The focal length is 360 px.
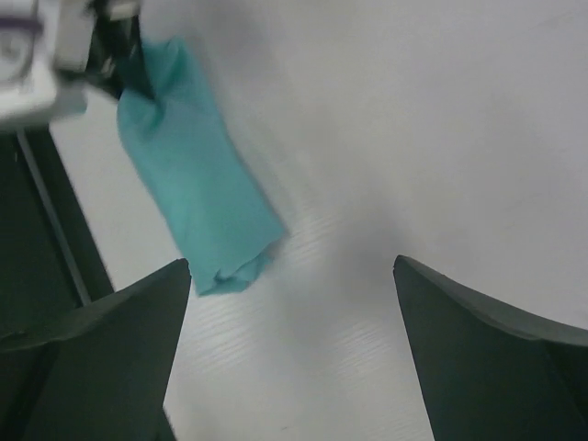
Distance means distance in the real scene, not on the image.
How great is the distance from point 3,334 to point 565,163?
0.484 meters

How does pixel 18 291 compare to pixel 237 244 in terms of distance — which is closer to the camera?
pixel 237 244

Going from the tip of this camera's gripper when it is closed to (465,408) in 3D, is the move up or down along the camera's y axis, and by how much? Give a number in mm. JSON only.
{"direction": "down", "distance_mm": 29}

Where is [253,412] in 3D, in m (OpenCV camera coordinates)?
(-0.034, 0.151, 0.288)

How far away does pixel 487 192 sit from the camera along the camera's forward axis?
0.910ft

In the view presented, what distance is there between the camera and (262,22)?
0.303 m

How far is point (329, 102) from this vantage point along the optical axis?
0.962 ft

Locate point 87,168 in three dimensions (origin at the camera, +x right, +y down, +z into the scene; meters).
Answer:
(-0.182, -0.050, 0.313)

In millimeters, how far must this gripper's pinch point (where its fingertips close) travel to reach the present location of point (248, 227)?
111

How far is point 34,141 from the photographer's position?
317 mm

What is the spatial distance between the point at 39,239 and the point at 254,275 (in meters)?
0.198

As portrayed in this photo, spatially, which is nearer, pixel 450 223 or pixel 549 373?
pixel 549 373

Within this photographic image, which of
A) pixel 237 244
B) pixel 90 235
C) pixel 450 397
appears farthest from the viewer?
pixel 90 235

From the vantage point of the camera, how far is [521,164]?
10.86 inches

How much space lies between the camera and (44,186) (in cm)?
31.5

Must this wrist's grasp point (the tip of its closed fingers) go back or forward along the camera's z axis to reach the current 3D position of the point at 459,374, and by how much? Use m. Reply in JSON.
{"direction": "back", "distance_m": 0.056}

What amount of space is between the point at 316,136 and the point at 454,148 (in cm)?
10.9

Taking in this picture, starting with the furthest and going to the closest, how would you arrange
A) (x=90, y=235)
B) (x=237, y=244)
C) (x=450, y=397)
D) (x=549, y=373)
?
(x=90, y=235)
(x=237, y=244)
(x=450, y=397)
(x=549, y=373)

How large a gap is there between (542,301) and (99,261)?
360 mm

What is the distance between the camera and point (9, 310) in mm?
309

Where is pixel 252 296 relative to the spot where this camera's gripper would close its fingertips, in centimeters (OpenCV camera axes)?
(-3.4, 4.0, 14.3)

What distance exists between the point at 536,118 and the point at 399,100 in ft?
0.348

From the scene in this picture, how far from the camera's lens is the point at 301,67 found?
29.7 centimetres

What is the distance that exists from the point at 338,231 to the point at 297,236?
3.4cm

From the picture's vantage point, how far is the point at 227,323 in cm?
29.3

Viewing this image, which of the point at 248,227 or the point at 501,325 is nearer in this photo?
the point at 501,325

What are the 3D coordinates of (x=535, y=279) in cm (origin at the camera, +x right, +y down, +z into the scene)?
(18.3, 4.1, 27.1)
